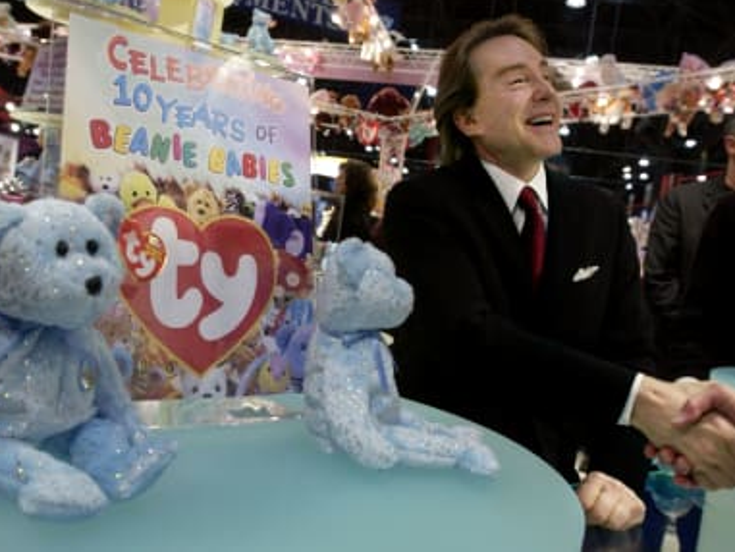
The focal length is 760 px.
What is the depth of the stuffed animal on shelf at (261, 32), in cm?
139.0
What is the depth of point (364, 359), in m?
0.96
